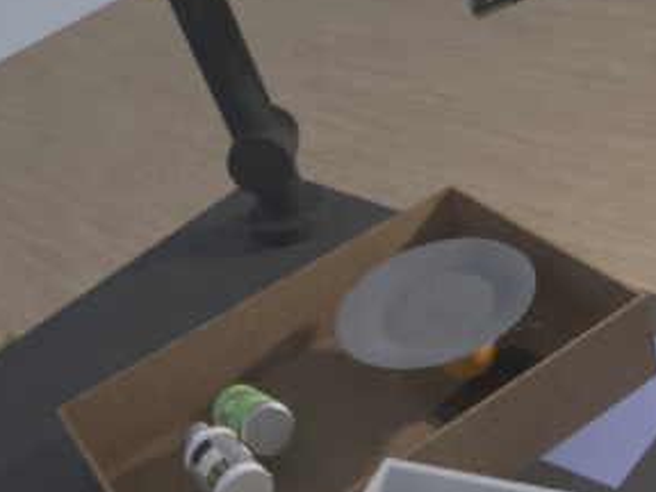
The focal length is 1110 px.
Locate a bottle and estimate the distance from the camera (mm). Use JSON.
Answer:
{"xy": [226, 472], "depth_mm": 1208}

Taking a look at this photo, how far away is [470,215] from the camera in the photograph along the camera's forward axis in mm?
1531

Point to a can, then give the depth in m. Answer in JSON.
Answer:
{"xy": [256, 420], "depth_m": 1.297}

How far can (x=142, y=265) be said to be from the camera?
1852 millimetres

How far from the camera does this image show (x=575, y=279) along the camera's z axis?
1.350m

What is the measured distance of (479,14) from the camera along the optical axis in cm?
157.2

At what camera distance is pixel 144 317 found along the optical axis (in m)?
1.721

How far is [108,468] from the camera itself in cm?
144.2

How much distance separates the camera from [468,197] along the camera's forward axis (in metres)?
1.508

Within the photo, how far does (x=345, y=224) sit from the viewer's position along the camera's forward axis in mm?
1775

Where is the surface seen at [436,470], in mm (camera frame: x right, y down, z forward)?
(95, 197, 965)

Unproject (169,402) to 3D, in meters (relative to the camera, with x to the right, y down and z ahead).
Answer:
(-0.201, 0.201, 1.450)
